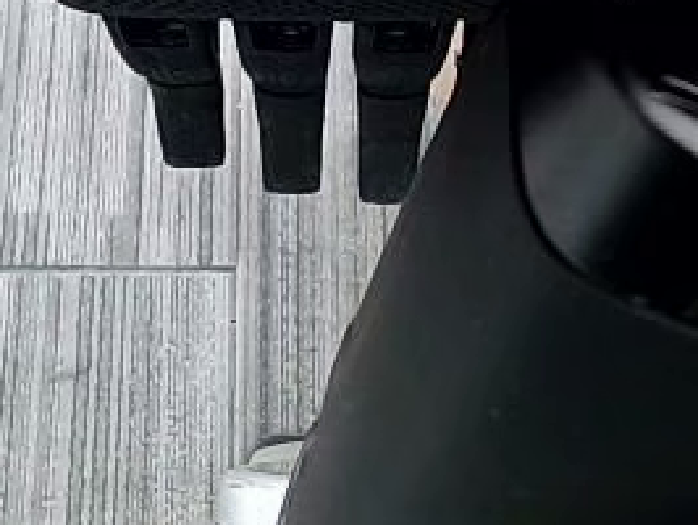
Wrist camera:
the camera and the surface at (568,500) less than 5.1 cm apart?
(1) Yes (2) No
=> (2)
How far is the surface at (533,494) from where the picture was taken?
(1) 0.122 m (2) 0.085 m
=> (2)
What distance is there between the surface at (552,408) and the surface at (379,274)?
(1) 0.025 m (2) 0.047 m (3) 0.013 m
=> (1)
